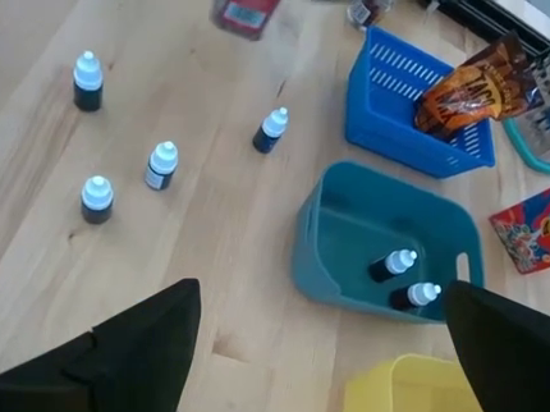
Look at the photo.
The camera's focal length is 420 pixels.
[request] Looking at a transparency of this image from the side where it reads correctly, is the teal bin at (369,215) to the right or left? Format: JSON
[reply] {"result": "right"}
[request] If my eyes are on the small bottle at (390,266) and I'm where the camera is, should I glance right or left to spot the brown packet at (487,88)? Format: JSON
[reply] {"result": "right"}
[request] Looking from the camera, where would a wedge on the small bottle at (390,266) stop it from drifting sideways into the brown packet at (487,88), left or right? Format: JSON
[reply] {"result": "right"}
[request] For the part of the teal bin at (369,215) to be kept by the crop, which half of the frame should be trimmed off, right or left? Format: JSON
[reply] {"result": "left"}
